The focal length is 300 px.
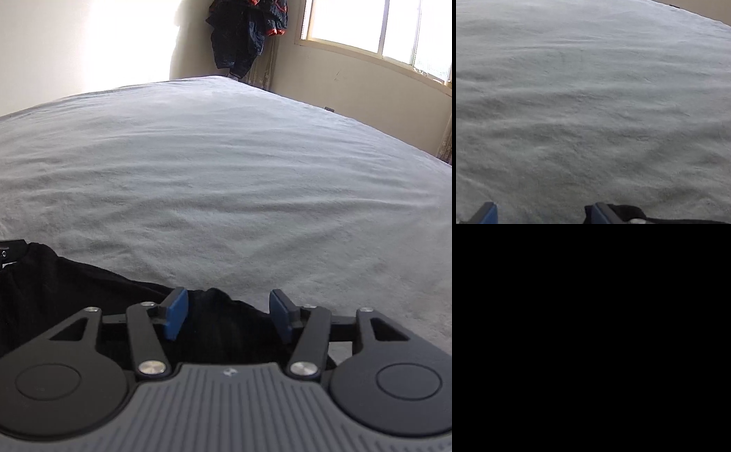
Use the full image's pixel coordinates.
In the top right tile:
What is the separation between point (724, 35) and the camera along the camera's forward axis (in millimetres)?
877

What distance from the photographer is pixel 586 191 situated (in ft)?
0.65

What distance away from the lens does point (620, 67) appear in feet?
1.34

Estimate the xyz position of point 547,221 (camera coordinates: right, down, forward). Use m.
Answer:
(-0.027, 0.066, 0.168)

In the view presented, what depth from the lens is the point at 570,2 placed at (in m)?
0.81

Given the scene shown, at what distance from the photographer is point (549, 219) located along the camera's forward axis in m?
0.17

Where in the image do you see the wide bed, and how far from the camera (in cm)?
(547, 97), 29.9 cm

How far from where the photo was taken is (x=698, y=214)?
0.642 ft

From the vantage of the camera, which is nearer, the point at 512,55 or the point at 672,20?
the point at 512,55

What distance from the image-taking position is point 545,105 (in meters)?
0.28

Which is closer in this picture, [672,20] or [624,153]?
[624,153]

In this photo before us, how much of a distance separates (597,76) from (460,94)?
0.553ft

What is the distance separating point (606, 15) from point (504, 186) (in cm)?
62.6

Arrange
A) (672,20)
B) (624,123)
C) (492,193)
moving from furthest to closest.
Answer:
(672,20), (624,123), (492,193)

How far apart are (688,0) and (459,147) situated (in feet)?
7.37

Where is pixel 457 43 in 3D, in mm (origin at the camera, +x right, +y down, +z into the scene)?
(-200, -106, 405)

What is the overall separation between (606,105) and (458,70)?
0.578ft

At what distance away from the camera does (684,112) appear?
1.074ft
